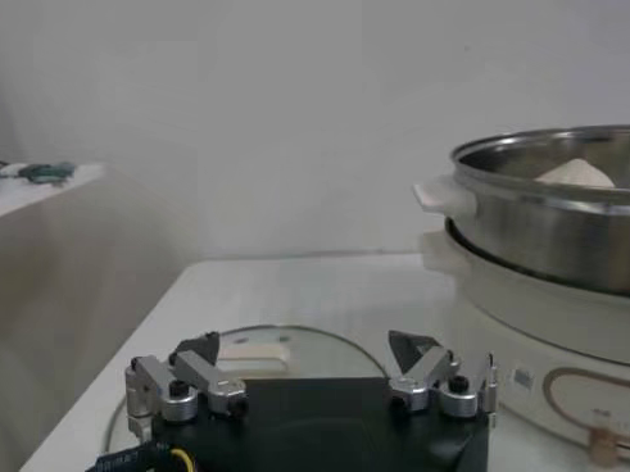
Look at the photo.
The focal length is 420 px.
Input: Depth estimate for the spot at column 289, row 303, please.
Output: 61.1 cm
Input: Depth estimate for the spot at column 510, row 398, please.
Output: 38.1 cm
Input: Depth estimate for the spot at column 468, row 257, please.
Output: 38.3 cm
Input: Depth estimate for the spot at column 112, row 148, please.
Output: 72.8 cm
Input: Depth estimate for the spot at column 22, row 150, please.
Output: 74.0 cm
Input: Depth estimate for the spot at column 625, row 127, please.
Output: 49.4 cm
